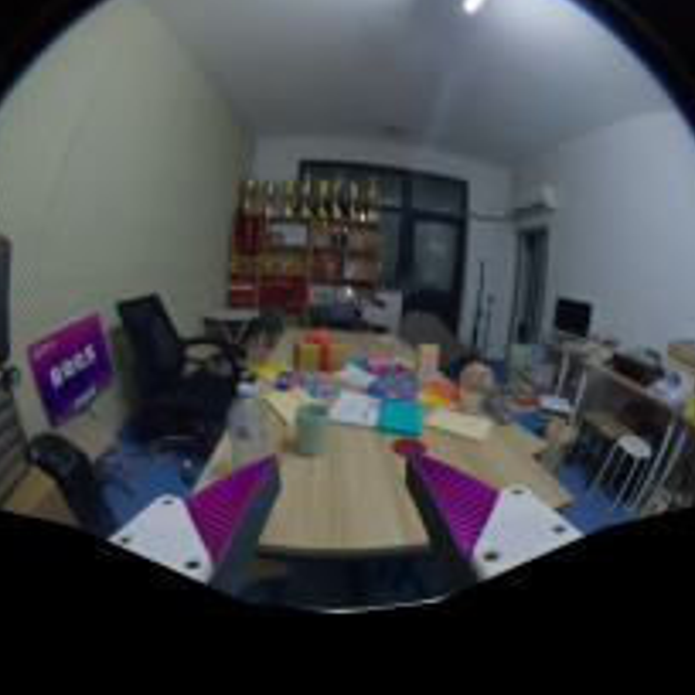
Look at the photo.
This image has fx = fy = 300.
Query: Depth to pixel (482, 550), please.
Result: Around 0.06 m.
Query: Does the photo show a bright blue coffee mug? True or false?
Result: False.
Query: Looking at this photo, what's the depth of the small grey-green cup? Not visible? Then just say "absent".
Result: Around 0.64 m.
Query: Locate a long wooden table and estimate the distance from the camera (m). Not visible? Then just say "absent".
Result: (342, 499), 0.54 m
